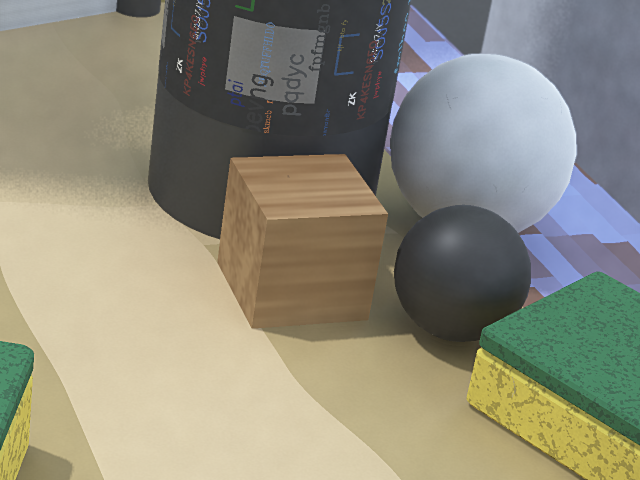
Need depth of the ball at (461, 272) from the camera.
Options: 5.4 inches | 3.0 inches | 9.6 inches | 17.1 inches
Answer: 17.1 inches
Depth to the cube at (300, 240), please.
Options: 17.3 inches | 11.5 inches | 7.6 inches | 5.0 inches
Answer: 17.3 inches
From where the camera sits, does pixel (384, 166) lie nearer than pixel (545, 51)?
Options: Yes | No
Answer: Yes
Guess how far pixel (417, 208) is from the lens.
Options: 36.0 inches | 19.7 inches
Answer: 19.7 inches
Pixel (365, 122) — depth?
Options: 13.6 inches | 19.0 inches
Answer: 19.0 inches
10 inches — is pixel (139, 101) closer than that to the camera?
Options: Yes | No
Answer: No
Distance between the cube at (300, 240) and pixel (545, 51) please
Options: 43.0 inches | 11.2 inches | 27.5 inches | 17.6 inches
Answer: 27.5 inches
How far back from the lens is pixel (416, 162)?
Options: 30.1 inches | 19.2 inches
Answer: 19.2 inches
